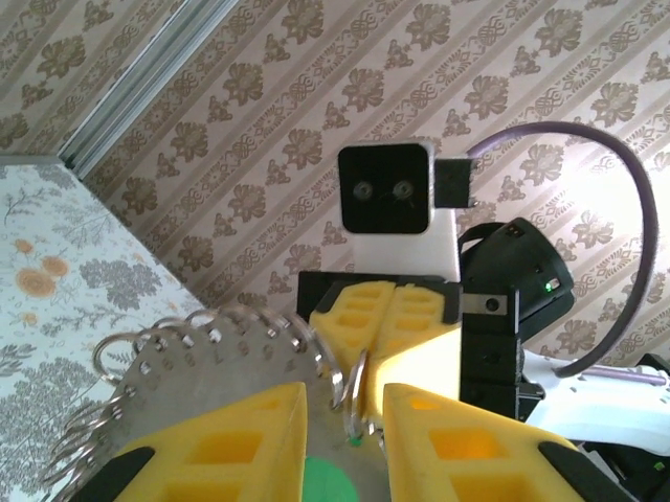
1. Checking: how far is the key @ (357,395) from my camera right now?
It's roughly 0.106 m from the lens.
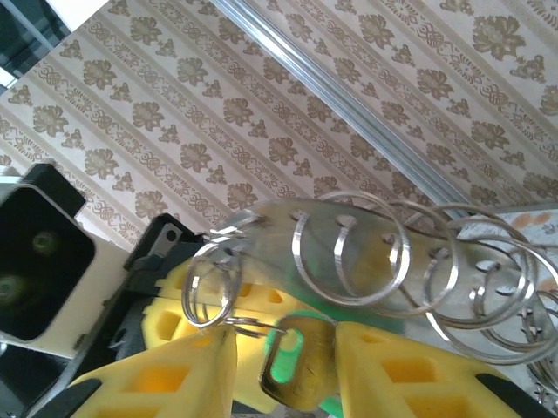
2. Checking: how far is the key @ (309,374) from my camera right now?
It's roughly 0.096 m from the lens.
